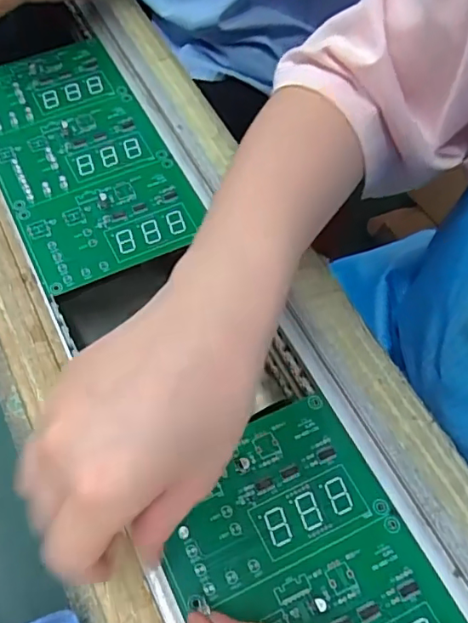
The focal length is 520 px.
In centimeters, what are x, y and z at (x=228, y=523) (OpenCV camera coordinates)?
(-0.4, 11.6, 27.3)

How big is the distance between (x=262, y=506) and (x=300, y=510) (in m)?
0.021

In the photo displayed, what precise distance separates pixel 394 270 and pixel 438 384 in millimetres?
146

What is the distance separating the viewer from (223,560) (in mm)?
265

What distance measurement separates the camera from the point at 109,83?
42.7 centimetres

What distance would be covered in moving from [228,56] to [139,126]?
320 millimetres

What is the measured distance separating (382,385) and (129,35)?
34.7 cm

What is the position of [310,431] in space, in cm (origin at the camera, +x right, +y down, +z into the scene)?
(4.3, 7.1, 30.7)

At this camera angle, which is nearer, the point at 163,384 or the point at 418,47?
the point at 163,384

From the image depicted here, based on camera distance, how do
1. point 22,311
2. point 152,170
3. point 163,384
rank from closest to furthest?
1. point 163,384
2. point 22,311
3. point 152,170

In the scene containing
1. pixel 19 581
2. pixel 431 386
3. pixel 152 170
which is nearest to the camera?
pixel 19 581

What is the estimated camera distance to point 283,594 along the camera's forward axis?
0.855 feet

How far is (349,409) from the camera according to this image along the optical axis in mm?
308

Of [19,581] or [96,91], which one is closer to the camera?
[19,581]

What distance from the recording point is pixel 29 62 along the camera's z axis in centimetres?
42.7

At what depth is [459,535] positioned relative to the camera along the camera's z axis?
10.95 inches

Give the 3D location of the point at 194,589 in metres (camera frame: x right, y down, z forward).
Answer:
(-0.021, 0.143, 0.255)

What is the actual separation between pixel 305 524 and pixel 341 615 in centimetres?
4.6

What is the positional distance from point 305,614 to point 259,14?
602mm

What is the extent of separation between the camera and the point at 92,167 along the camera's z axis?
38.5cm

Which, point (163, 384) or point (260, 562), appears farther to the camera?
point (260, 562)

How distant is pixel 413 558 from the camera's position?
278mm

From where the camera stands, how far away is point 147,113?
41.5 centimetres
